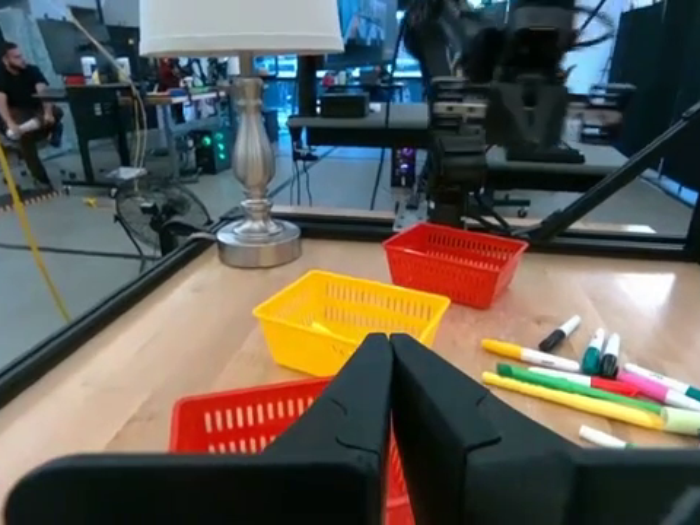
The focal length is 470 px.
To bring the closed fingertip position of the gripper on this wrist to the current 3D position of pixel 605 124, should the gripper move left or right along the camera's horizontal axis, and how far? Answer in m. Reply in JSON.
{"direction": "right", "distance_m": 0.234}

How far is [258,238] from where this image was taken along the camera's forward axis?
692 mm

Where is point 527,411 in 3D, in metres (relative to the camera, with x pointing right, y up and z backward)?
(0.148, -0.125, -0.395)

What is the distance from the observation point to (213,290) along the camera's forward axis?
61.5cm

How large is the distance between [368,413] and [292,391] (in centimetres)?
27.5

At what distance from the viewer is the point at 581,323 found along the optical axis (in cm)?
53.8

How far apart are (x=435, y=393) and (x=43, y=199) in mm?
5080

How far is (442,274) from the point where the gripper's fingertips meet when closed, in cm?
47.8

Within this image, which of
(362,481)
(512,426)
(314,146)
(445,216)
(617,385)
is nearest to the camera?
(362,481)

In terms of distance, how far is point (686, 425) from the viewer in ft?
1.194

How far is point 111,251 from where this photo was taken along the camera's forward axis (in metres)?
3.064

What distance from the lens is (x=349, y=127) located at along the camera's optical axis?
115.4 centimetres

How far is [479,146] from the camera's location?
702 millimetres

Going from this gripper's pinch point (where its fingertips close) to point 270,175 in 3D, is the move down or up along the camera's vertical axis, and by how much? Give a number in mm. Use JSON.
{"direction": "up", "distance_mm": 145}

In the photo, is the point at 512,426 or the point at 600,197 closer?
the point at 512,426

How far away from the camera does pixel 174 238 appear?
0.765 meters

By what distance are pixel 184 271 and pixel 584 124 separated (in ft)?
1.739

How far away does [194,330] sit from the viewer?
1.699ft

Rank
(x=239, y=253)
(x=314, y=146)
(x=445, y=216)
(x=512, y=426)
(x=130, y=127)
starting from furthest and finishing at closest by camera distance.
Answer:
(x=130, y=127) → (x=314, y=146) → (x=445, y=216) → (x=239, y=253) → (x=512, y=426)

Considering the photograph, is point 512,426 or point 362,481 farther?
point 512,426

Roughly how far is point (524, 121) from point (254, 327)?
34.4 cm

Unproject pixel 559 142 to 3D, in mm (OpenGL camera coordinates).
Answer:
(192, 110, -438)

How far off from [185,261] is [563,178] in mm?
808

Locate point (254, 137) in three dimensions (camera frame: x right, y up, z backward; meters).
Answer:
(-0.133, 0.173, -0.652)

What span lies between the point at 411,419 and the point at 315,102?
1.208 meters

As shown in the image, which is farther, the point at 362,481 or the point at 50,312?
the point at 50,312

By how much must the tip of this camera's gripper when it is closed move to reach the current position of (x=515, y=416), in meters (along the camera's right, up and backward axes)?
(0.016, -0.001, 0.043)
